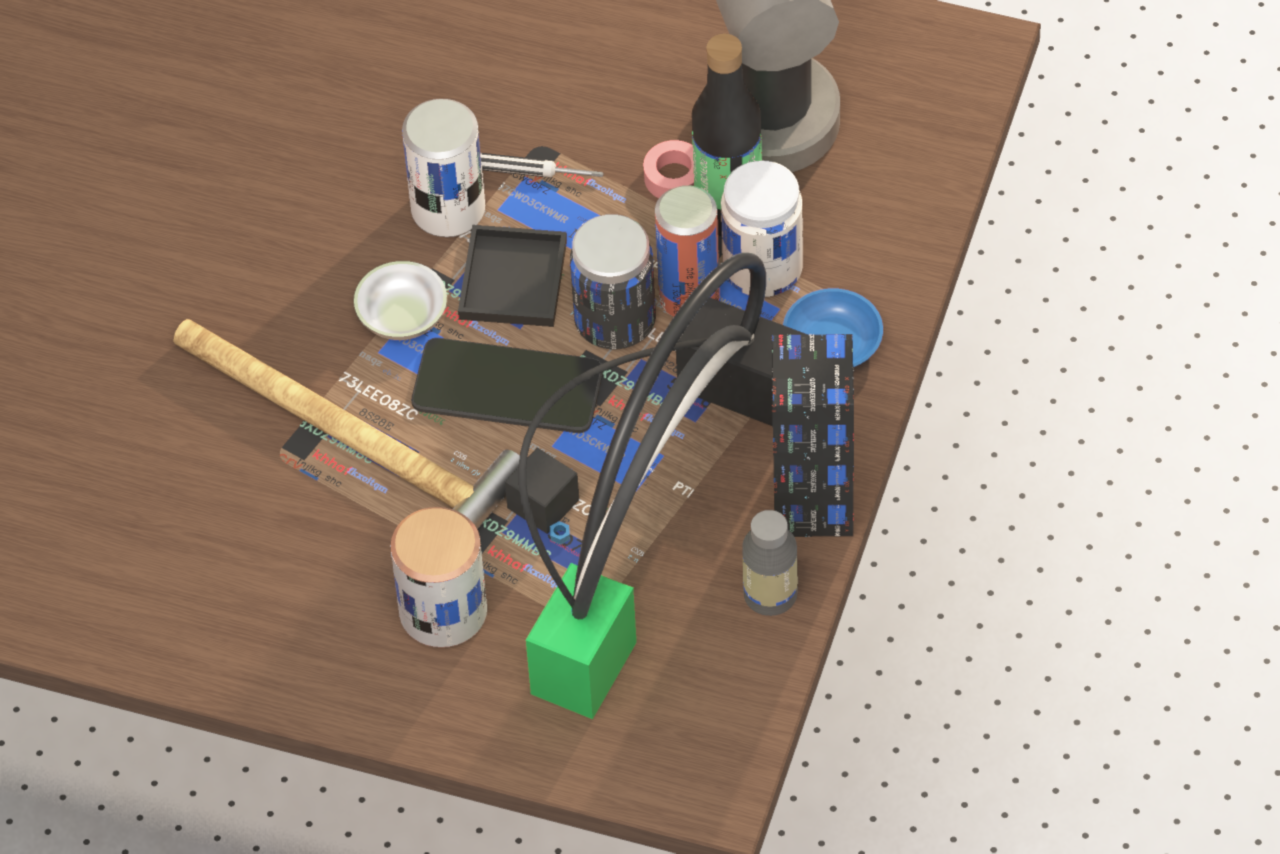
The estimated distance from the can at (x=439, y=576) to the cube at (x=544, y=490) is sixteen centimetres.
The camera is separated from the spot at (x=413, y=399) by four hundred forty-three centimetres.
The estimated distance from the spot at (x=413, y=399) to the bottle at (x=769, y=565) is thirty-eight centimetres.
